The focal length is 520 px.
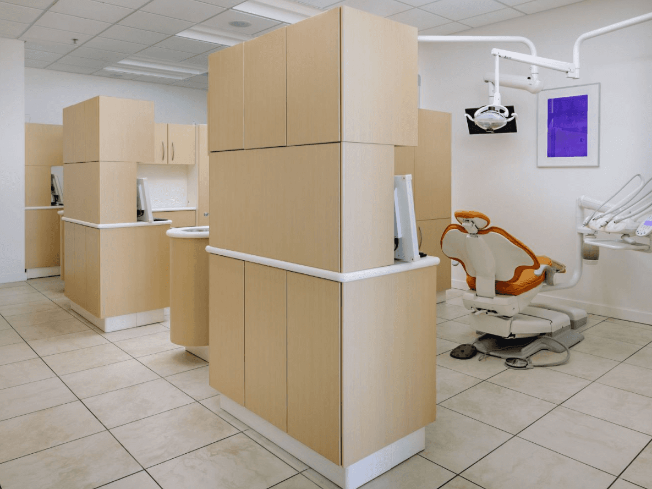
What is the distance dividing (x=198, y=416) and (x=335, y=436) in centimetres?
116

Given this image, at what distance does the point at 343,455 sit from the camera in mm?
2340

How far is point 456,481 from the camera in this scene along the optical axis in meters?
2.46

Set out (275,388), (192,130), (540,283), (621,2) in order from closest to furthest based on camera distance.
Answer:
1. (275,388)
2. (540,283)
3. (621,2)
4. (192,130)

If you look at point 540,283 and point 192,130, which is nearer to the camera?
point 540,283

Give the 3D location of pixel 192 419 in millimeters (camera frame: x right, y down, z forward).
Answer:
(-798, 1052, 3124)

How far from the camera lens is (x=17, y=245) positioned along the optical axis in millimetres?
7156

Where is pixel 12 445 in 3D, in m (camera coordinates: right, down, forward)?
(-1.69, 1.09, 2.82)

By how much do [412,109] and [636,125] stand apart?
143 inches

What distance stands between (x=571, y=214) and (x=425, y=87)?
8.29 feet

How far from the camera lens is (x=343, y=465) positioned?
7.68 feet

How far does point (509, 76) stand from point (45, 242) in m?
6.52

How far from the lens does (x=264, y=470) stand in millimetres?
2567

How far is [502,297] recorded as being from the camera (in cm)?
409

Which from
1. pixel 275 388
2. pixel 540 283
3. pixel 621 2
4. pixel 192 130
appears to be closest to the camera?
pixel 275 388

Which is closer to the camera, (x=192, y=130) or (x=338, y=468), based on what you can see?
(x=338, y=468)

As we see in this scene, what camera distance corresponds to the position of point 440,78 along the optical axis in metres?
6.65

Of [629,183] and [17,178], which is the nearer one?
[629,183]

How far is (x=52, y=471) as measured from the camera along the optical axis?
257 centimetres

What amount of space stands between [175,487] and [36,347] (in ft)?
8.90

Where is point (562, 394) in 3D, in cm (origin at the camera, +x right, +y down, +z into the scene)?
(158, 100, 348)

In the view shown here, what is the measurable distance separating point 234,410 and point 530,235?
416 cm

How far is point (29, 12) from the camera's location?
587 centimetres
